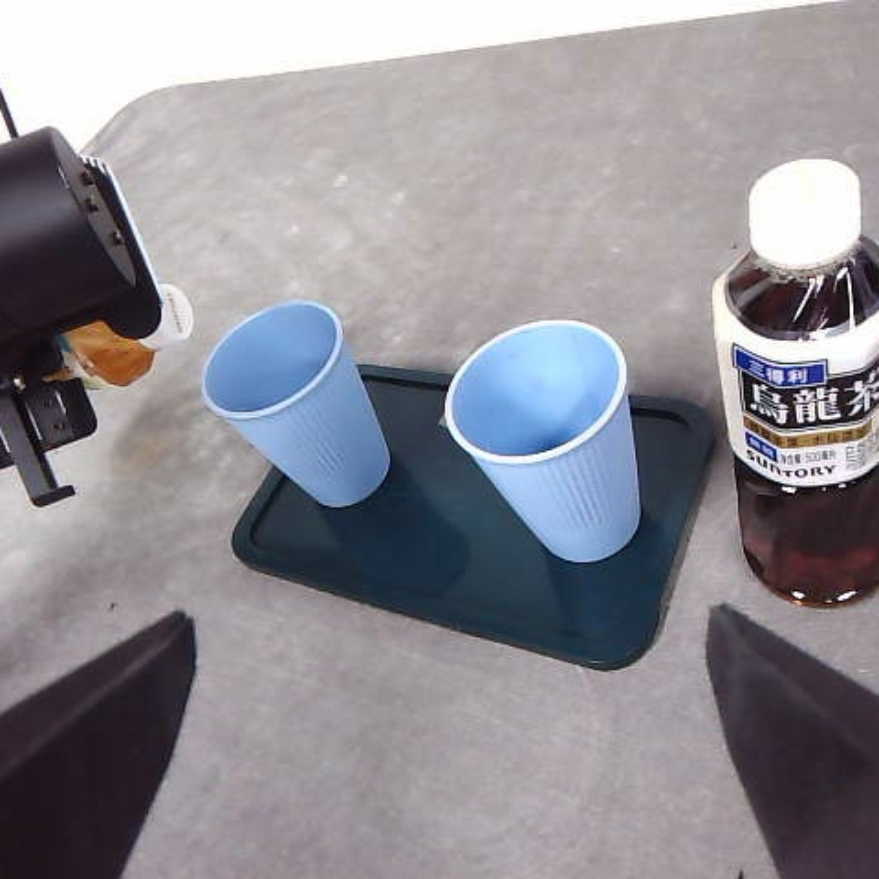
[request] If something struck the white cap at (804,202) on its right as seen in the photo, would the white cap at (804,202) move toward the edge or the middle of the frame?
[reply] the middle
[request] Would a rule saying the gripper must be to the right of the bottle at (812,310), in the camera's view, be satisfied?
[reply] no
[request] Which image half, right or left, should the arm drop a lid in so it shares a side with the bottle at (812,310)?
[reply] right
